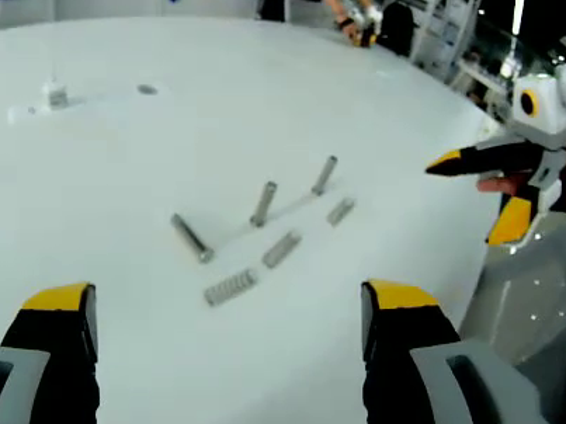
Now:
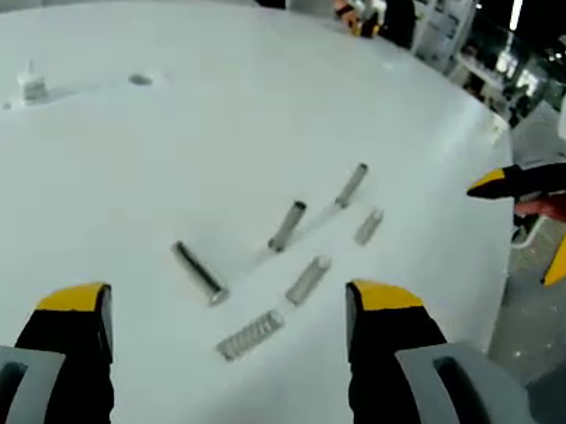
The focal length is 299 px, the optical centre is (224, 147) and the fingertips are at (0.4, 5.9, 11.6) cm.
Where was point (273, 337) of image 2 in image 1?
[249, 290]
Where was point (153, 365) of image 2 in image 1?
[151, 306]
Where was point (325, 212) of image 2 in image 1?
[302, 199]
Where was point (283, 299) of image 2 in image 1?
[259, 262]
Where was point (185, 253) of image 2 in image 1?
[180, 221]
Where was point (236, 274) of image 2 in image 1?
[221, 240]
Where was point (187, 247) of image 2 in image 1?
[182, 217]
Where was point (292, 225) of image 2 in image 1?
[267, 202]
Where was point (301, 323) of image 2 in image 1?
[273, 282]
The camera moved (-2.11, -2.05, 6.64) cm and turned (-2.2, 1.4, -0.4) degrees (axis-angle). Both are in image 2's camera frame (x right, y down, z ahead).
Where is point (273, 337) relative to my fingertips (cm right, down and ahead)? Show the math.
Match in image 1: (249, 290)
Lens distortion: too large to triangulate
Depth ~ 18.9 cm
Right of the camera ~ 3.6 cm
Down from the camera ~ 14.3 cm
From the fingertips = (right, down, depth) - fingertips = (3.6, 14.3, 18.9) - (0.4, 5.9, 11.6) = (3.2, 8.4, 7.3) cm
If I closed now, would that point be between the fingertips? no
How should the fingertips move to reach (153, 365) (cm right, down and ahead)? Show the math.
Match in image 1: (151, 306)
Lens distortion: too large to triangulate
Depth ~ 15.6 cm
Right of the camera ~ -4.7 cm
Down from the camera ~ 14.6 cm
From the fingertips = (right, down, depth) - fingertips = (-4.7, 14.6, 15.6) - (0.4, 5.9, 11.6) = (-5.1, 8.7, 4.0) cm
If I closed now, would that point be between the fingertips? no
